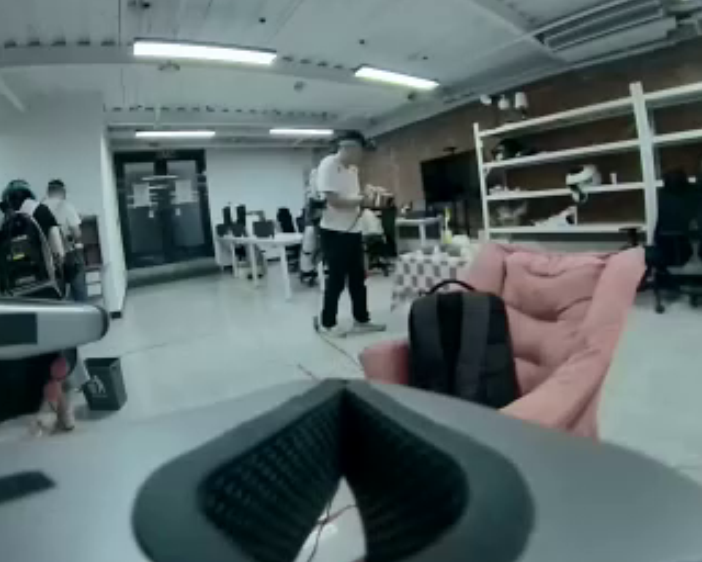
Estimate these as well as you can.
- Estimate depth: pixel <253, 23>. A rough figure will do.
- approximately 2.4 meters
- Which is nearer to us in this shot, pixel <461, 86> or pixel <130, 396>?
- pixel <130, 396>
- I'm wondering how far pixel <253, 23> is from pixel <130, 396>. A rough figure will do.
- approximately 3.2 meters
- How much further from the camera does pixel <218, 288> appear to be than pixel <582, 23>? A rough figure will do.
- approximately 2.7 meters
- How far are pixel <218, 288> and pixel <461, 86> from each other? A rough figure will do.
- approximately 4.9 meters
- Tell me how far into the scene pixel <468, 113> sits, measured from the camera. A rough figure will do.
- approximately 4.5 meters
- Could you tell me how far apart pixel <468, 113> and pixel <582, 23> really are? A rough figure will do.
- approximately 2.3 meters
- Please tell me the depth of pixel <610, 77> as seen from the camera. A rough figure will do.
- approximately 2.8 meters
